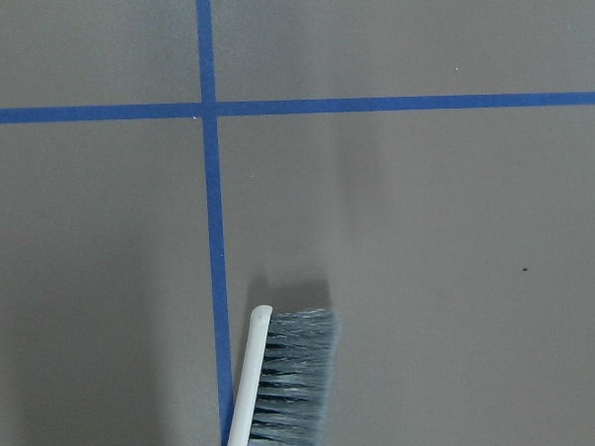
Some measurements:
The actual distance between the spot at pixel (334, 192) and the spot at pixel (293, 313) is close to 4 in.
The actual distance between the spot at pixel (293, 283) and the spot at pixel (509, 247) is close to 7 in.
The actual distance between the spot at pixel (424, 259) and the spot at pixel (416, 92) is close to 5 in.
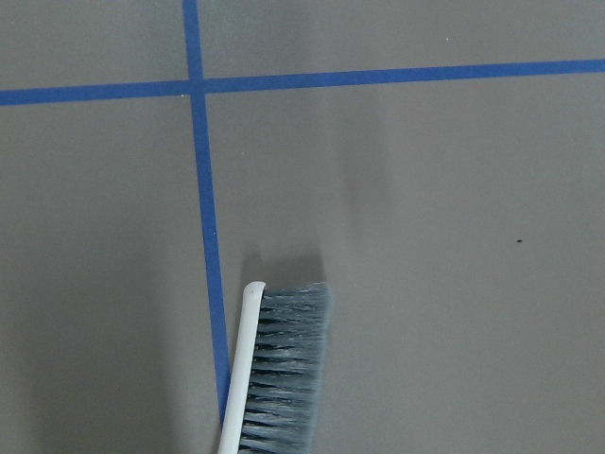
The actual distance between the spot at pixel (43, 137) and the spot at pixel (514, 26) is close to 14 in.
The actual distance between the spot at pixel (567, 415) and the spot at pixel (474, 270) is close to 5 in.
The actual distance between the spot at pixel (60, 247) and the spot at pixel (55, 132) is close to 3 in.
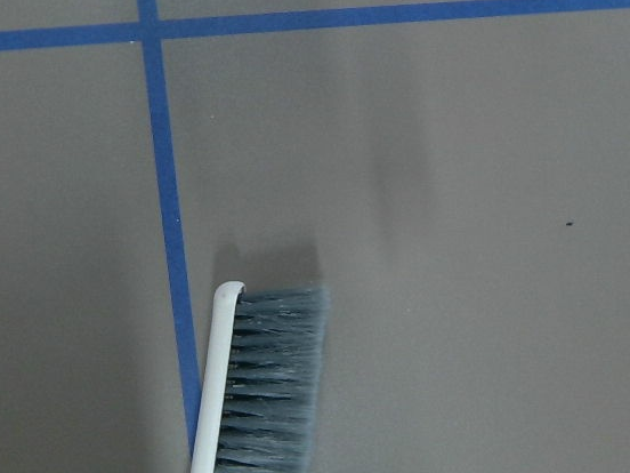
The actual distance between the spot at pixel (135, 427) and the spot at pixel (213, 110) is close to 7 in.
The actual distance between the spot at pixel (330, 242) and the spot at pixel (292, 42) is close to 4 in.
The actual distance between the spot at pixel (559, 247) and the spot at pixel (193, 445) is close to 9 in.
